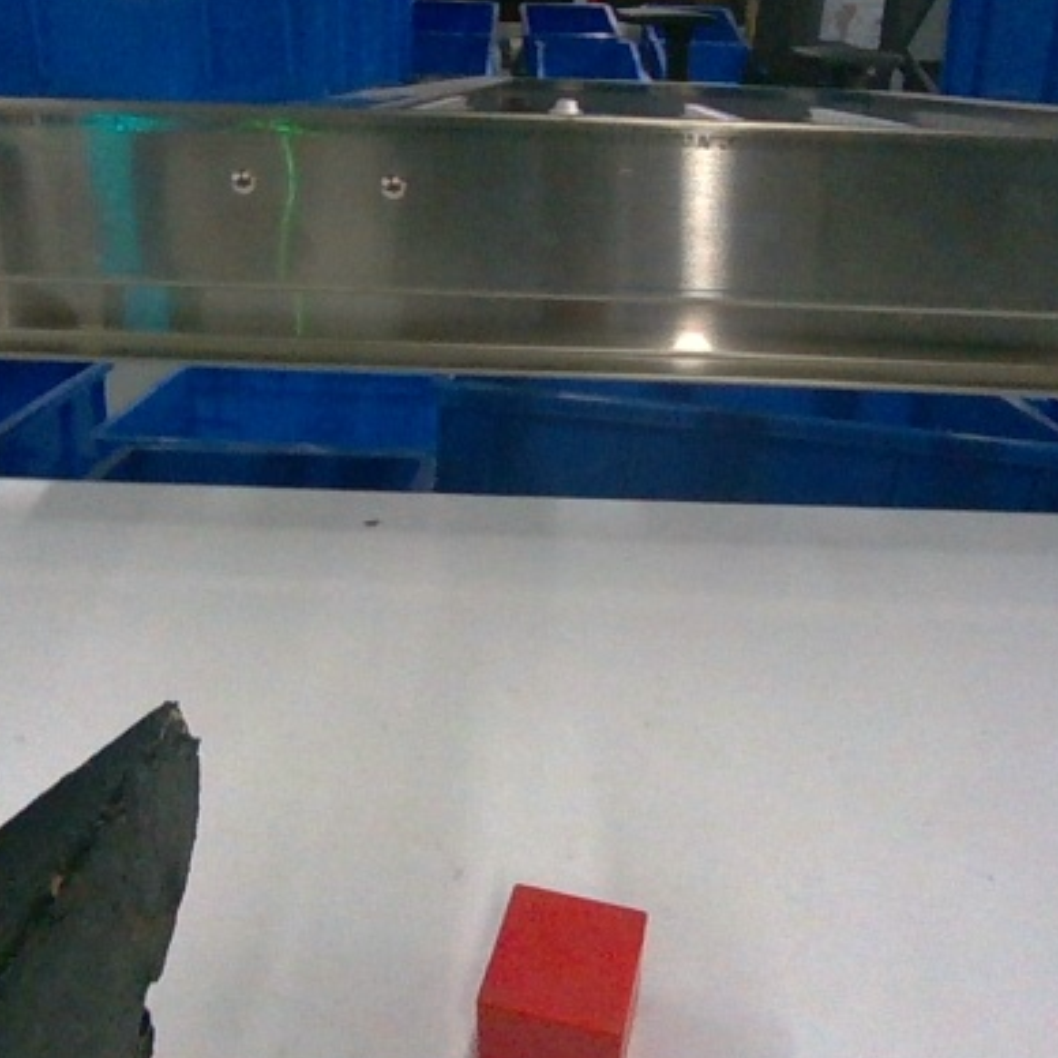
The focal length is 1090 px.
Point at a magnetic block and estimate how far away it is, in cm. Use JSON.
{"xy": [563, 999], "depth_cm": 24.8}
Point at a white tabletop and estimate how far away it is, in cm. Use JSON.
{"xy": [803, 650], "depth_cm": 42.3}
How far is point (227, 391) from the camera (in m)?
1.410
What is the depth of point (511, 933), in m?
0.263
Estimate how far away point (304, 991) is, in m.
0.290
